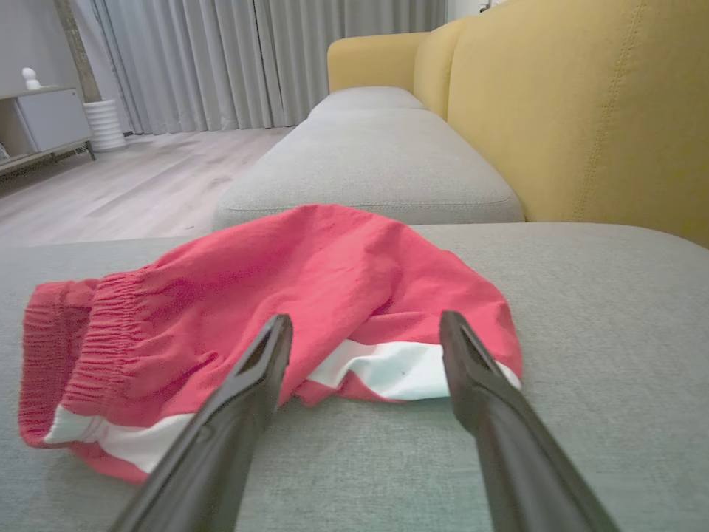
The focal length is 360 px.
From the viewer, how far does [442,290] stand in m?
0.24

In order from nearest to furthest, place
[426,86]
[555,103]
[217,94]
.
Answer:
[555,103]
[426,86]
[217,94]

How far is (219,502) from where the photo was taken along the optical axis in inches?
2.36

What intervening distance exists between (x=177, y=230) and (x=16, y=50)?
2262 millimetres

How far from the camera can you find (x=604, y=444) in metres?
0.17

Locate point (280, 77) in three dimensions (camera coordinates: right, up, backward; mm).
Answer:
(-667, 1685, -3415)

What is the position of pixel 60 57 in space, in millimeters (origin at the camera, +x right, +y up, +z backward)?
(-2216, 1577, -2808)

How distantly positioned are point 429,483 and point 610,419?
10.6 centimetres

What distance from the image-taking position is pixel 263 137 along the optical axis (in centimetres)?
315.9

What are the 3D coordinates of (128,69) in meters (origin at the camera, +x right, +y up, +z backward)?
(-2.056, 1.786, -3.419)

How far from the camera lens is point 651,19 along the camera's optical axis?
1.424 ft

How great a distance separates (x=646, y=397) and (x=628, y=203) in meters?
0.43

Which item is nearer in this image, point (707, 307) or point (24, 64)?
point (707, 307)

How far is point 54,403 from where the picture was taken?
0.16 meters

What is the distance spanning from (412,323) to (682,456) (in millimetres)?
149

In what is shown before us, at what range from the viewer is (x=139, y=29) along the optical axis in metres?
3.29

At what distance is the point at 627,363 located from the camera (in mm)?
215

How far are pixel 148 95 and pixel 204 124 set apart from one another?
54.5cm

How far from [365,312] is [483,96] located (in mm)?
962

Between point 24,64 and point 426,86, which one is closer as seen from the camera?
point 426,86

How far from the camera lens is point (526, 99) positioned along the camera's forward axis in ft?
2.29

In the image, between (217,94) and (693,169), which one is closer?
(693,169)

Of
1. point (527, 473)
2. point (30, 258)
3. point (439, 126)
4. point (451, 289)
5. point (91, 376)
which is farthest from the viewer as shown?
point (439, 126)
